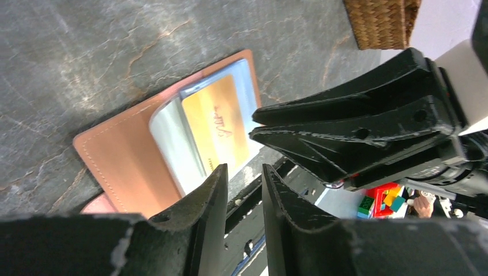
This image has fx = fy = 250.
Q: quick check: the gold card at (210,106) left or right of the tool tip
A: left
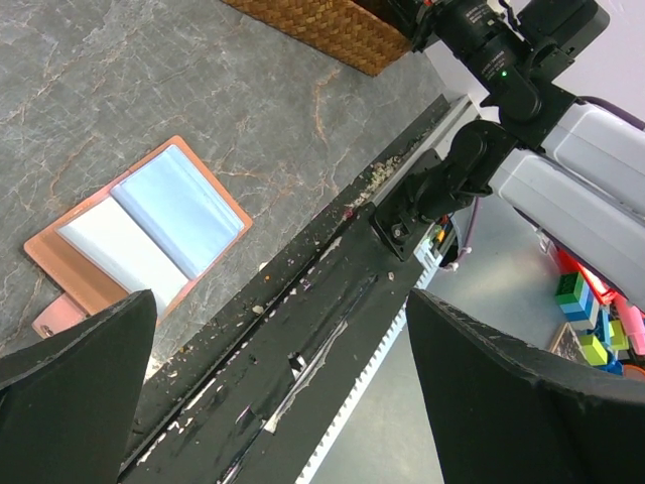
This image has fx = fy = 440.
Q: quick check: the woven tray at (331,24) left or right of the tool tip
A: right
